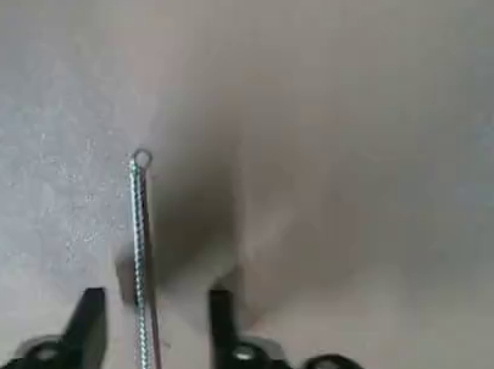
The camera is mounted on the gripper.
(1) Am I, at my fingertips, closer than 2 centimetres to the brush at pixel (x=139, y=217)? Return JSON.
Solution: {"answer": false}
